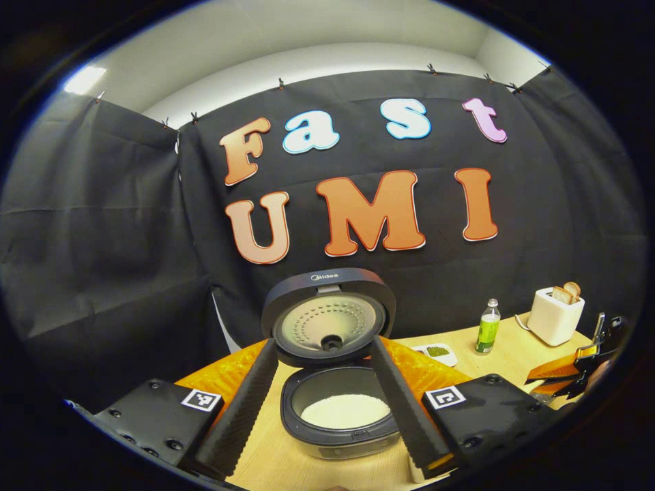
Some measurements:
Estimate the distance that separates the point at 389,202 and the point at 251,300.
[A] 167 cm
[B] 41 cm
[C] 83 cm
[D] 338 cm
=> C
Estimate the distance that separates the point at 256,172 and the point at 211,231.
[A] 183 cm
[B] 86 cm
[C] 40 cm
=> C
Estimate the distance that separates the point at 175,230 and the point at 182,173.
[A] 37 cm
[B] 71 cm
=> A
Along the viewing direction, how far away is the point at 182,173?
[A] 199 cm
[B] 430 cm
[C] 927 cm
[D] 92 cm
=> D
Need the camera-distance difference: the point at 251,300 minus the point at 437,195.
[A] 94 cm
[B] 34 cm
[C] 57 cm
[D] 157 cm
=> B
